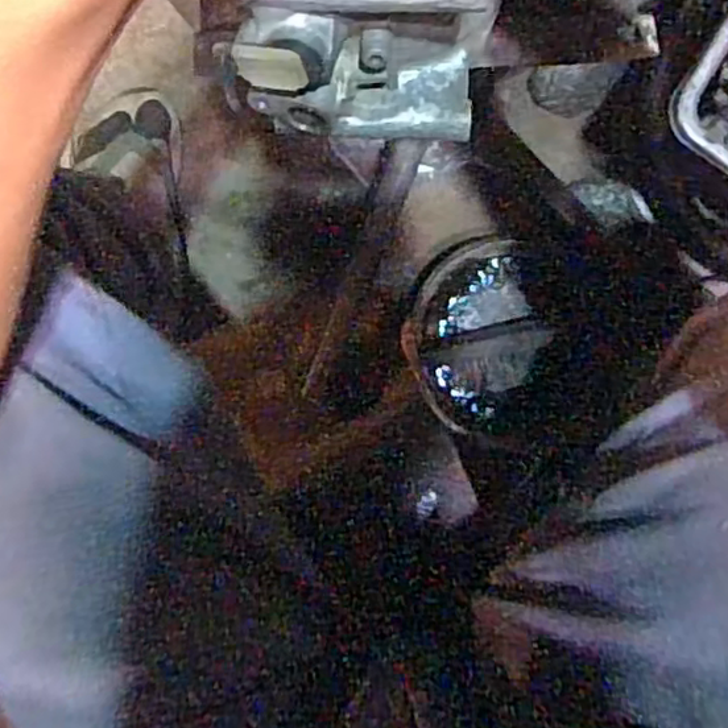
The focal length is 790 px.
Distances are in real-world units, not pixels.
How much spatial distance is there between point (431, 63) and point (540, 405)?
48.4 cm

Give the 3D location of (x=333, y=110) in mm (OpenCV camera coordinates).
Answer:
(-13, -105, 308)

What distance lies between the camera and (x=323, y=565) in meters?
0.585

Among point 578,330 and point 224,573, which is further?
point 578,330

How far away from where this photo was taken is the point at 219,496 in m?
0.611

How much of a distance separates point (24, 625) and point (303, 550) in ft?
0.877

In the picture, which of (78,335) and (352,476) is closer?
(78,335)

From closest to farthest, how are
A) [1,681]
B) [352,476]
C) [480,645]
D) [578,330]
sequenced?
[1,681] → [480,645] → [352,476] → [578,330]

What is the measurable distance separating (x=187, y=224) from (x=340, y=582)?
15.29 inches

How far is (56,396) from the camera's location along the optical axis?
1.050ft

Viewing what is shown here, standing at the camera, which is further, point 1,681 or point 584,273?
point 584,273

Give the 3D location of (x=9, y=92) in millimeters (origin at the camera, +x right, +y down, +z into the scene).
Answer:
(-91, -70, 191)

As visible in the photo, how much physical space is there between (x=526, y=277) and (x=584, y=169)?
0.433 ft

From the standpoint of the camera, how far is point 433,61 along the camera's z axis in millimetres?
323

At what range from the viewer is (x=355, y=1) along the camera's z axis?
24.7 cm

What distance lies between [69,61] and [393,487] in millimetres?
484

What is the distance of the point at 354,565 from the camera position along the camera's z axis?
0.588 metres

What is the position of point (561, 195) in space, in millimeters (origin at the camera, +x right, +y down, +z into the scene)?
(194, -170, 759)

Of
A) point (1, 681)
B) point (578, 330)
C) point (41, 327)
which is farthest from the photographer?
point (578, 330)

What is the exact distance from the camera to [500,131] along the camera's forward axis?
74.7 centimetres

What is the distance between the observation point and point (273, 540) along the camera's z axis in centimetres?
59.4

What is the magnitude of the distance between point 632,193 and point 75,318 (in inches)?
24.32

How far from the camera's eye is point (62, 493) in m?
0.338
